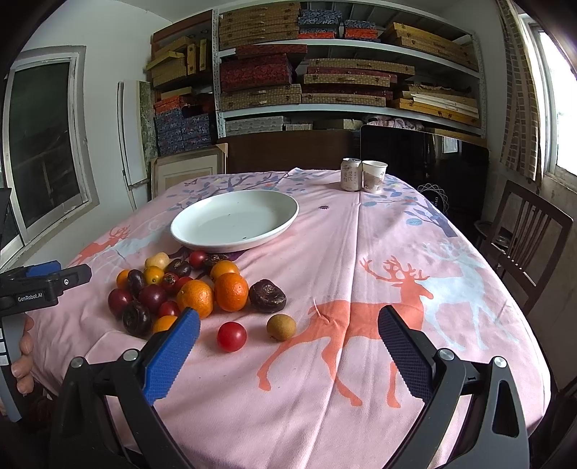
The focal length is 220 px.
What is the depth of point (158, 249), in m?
0.39
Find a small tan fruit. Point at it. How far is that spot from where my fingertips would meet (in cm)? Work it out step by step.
Where the fingertips would meet: at (291, 307), depth ~ 12.9 cm
Small tan fruit: at (281, 326), depth ~ 20.7 cm
Forward = object depth - fingertip depth = 20.7 - 12.9 = 7.8 cm
Right of the fingertips ~ -0.9 cm
Down from the fingertips ~ 4.2 cm
Straight-line distance = sqrt(forward**2 + right**2 + down**2) = sqrt(7.8**2 + (-0.9)**2 + 4.2**2) = 8.9 cm
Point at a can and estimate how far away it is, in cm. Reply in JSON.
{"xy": [351, 173], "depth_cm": 59.0}
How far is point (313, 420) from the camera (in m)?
0.13
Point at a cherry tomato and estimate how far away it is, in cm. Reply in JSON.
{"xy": [169, 308], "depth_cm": 22.3}
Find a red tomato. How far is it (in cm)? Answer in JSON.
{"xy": [231, 337], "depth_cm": 19.4}
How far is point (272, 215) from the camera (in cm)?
46.5
